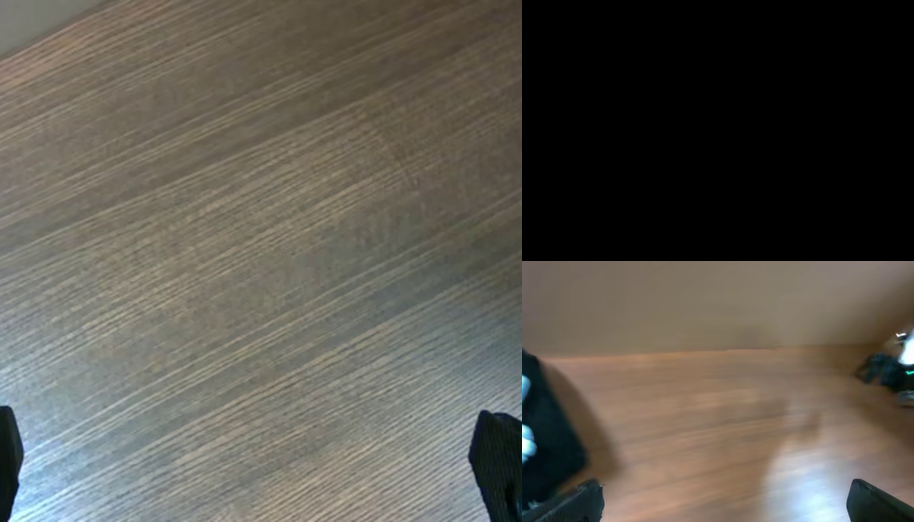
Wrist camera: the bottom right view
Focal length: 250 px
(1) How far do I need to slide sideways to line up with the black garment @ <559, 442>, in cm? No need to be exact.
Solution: Close to 24cm left.
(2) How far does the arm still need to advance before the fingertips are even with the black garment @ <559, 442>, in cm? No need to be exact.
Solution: Looks like 22cm.
